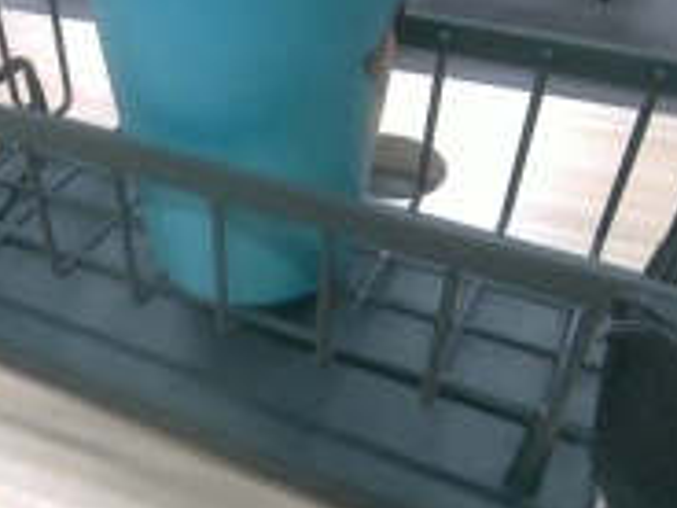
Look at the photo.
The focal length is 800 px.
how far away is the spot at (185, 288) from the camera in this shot Its depth is about 220 mm.
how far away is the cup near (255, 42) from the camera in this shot Its depth is about 159 mm.
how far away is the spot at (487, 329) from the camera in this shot Its depth is about 237 mm.
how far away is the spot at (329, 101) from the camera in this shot Its depth is about 176 mm.
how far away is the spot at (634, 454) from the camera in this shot Its depth is about 94 mm.
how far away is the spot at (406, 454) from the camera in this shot Its depth is about 219 mm.
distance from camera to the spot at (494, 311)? Close to 243 mm.
